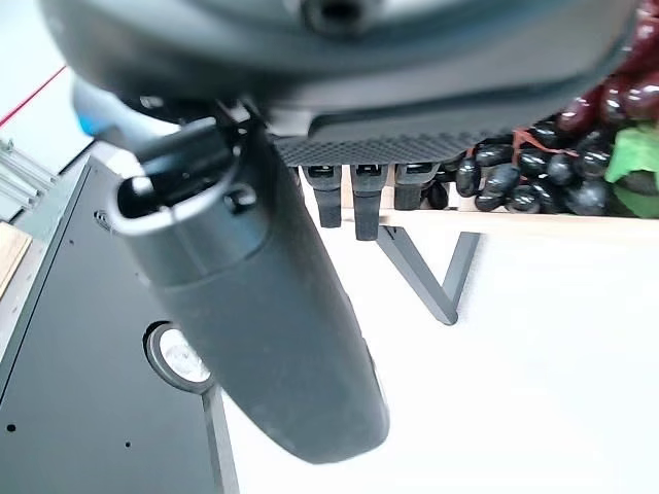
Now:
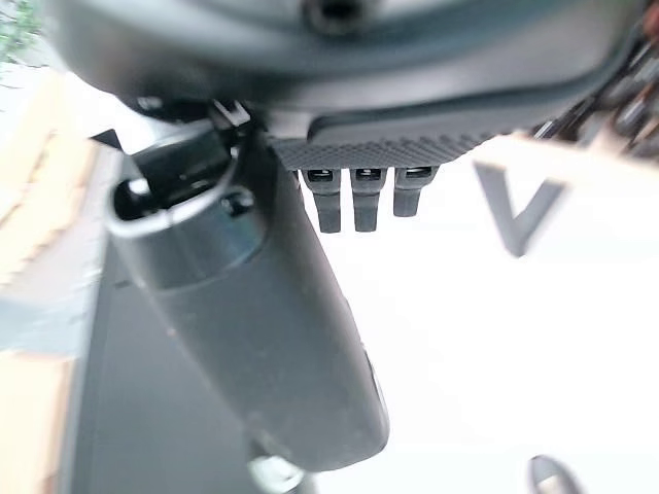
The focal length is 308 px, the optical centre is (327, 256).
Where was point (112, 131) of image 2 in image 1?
on the gripper
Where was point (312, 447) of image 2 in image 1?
on the gripper
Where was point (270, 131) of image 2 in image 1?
on the gripper
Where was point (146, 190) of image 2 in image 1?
on the gripper
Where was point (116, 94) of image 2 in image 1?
on the gripper
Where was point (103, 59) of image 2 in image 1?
on the gripper
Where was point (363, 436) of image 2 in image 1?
on the gripper
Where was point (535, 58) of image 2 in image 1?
on the gripper
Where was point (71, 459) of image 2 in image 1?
out of view
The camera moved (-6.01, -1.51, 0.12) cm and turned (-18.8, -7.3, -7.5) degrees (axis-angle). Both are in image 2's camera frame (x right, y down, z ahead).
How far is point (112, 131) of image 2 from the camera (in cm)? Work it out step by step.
In image 1: it moves with the camera, so can't triangulate
Depth ~ 5.2 cm
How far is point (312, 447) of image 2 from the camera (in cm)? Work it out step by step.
In image 1: it moves with the camera, so can't triangulate
Depth ~ 7.5 cm
